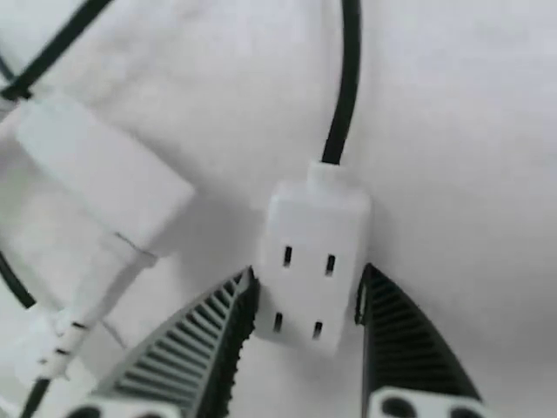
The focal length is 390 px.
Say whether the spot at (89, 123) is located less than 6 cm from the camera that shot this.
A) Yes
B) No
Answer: B)
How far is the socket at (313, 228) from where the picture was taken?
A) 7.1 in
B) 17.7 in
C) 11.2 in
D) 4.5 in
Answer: D)
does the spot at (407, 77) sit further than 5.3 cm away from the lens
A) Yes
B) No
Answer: A)
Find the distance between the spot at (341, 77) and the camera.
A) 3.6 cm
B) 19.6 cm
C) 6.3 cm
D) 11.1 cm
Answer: D)
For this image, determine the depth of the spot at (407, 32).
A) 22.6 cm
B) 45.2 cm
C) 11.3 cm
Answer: C)
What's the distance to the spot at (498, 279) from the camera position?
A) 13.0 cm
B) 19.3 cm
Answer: A)
